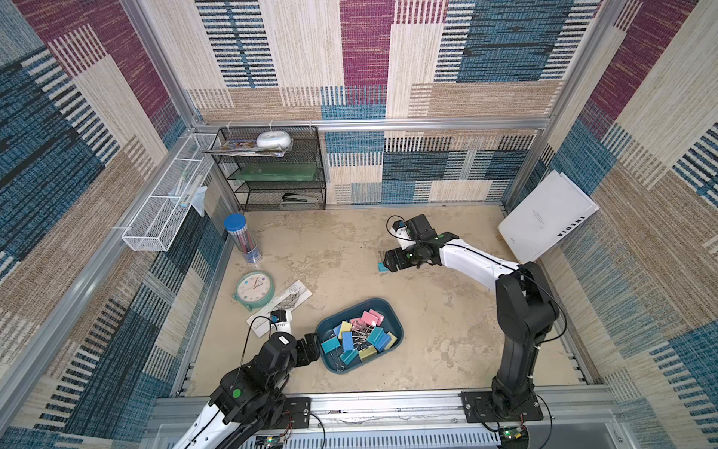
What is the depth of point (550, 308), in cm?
52.5
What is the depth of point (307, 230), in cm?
115.7
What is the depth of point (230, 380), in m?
0.554
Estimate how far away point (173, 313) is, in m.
0.846
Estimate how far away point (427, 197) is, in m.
1.252
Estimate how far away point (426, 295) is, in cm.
96.7
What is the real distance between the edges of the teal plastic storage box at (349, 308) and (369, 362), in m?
0.162
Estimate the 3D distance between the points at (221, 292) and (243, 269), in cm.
10.2
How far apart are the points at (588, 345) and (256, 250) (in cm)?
111.0
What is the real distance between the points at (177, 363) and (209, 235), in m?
0.436
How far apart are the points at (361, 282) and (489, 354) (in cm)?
45.2
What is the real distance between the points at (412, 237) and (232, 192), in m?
0.663
